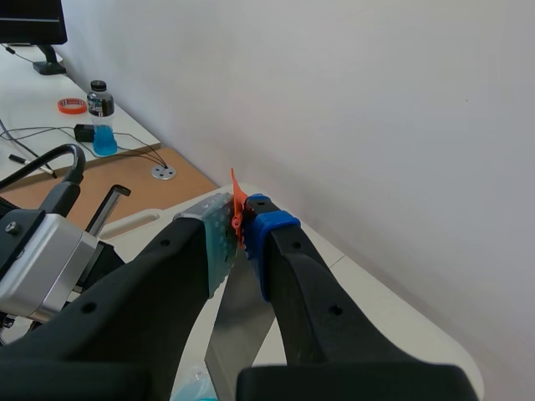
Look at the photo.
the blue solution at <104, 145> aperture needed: 5.9 centimeters
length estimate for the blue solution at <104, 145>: 9.1 centimeters
